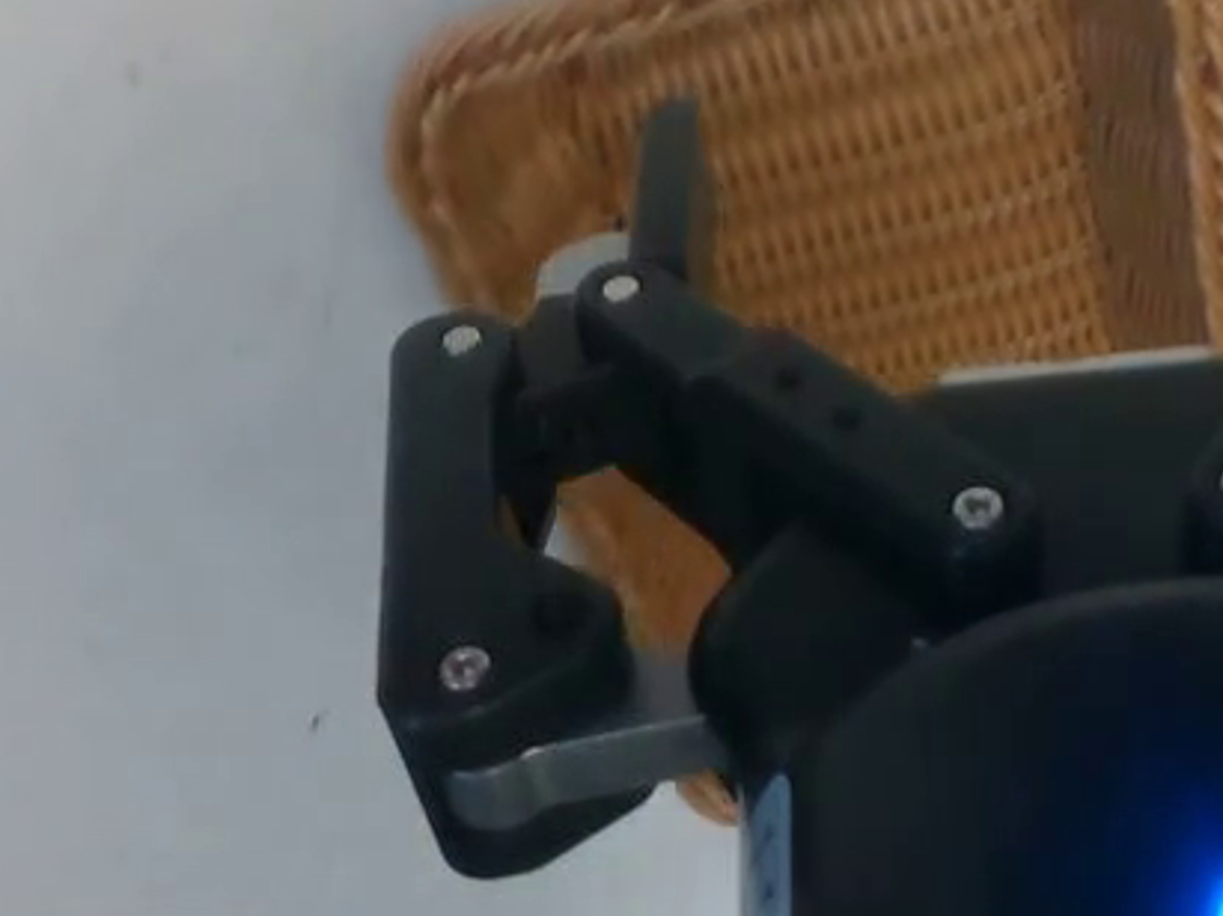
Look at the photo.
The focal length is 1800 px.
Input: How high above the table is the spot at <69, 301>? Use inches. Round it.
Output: Approx. 0 inches
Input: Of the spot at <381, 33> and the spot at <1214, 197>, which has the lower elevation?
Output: The spot at <381, 33>
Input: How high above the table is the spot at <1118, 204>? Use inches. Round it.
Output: Approx. 1 inch
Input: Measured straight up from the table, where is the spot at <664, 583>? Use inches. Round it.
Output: Approx. 2 inches
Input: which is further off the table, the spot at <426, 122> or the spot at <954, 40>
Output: The spot at <426, 122>
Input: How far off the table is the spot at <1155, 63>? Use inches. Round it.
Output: Approx. 2 inches
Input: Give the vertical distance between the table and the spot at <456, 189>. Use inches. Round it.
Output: Approx. 2 inches
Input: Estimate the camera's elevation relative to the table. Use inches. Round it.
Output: Approx. 16 inches
